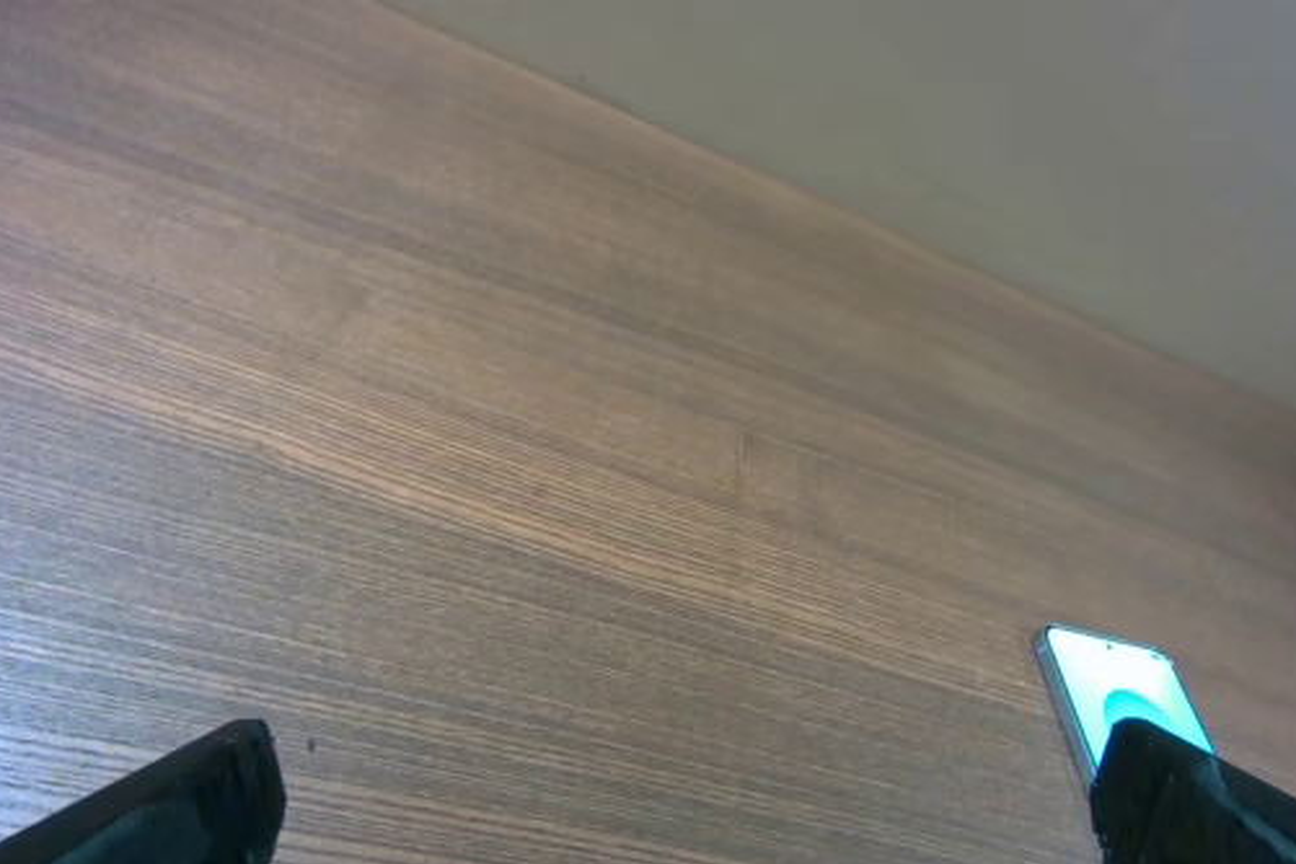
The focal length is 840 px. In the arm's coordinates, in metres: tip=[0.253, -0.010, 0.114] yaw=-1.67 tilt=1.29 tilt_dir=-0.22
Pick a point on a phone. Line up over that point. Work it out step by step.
Phone: pixel (1111, 676)
Going straight down, the gripper lands: below the picture
Gap right in the picture: about 0.239 m
Gap up in the picture: about 0.143 m
Picture right, in the arm's axes = (cos(yaw), sin(yaw)) = (cos(-1.67), sin(-1.67)) = (-0.099, -0.995)
Picture up, in the arm's axes = (-sin(yaw), cos(yaw)) = (0.995, -0.099)
Move = gap right * picture right + gap up * picture up = 0.239 * (-0.099, -0.995) + 0.143 * (0.995, -0.099) = (0.119, -0.252) m
New position = tip + move = (0.253, -0.010) + (0.119, -0.252) = (0.372, -0.262) m
Distance to move = sqrt(0.119^2 + (-0.252)^2) = 0.279 m
Lined up before moving (within 0.02 m)? 0.279 >= 0.02, so no
